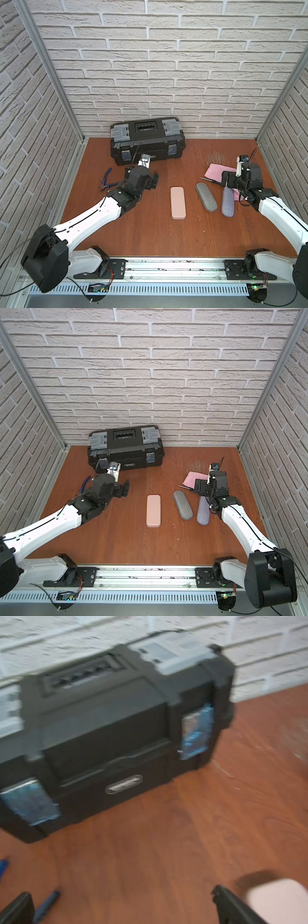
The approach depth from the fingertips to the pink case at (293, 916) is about 68 millimeters.
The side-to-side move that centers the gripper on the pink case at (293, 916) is 192 millimeters right.
